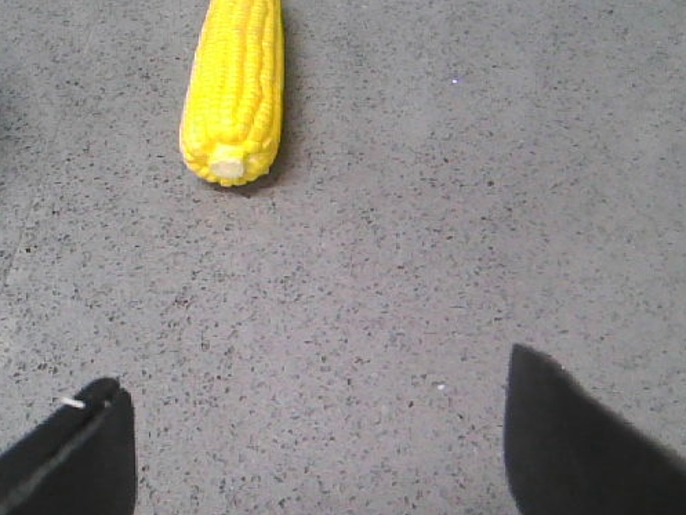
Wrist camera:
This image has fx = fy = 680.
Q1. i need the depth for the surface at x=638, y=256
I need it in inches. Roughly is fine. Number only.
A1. 13

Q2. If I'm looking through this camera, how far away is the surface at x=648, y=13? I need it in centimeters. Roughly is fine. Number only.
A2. 44

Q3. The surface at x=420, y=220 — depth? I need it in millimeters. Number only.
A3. 339

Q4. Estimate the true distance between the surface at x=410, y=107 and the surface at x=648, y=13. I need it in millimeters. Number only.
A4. 177

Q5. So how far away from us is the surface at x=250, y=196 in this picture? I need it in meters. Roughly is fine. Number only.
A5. 0.35

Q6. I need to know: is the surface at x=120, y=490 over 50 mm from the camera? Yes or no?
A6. Yes.

